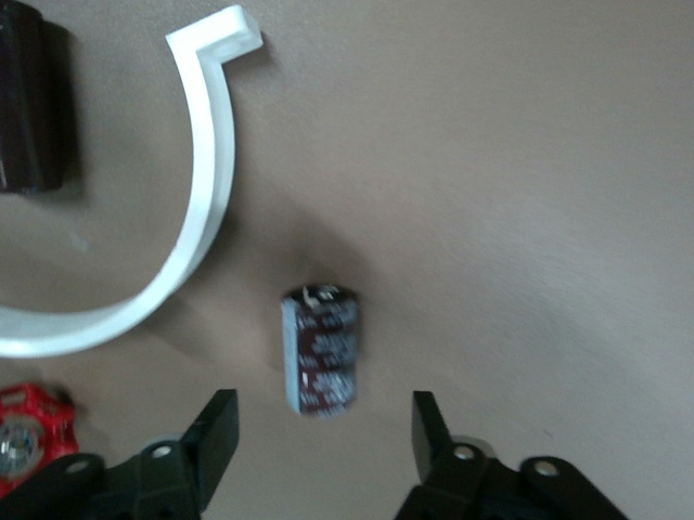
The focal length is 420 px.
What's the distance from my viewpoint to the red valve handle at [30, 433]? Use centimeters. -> I'd estimate 17.1 cm.
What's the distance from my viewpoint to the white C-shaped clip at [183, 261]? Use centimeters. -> I'd estimate 15.0 cm.
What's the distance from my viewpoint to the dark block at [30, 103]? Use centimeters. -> I'd estimate 14.2 cm.
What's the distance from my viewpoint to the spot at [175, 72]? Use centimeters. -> I'd estimate 15.4 cm.
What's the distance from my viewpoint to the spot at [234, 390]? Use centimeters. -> I'd estimate 16.1 cm.
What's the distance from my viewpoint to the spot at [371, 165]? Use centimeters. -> I'd estimate 16.4 cm.
